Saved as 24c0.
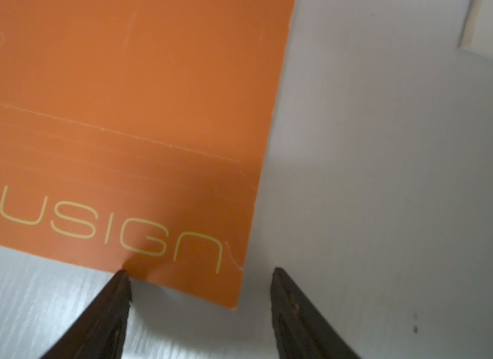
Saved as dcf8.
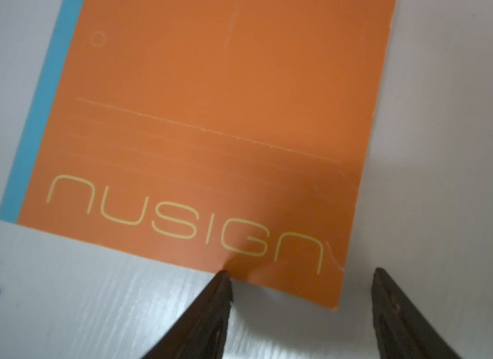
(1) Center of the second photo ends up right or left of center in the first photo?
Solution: left
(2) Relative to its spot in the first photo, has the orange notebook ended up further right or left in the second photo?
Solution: right
